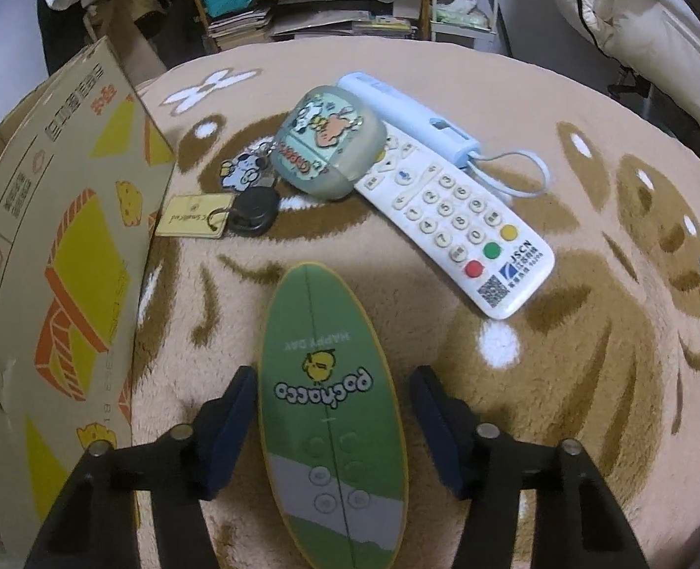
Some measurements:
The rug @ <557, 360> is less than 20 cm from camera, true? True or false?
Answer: True.
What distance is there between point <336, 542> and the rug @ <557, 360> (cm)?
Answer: 12.2 cm.
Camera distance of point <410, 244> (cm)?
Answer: 14.5 cm.
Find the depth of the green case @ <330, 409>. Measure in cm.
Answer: 10.4 cm.
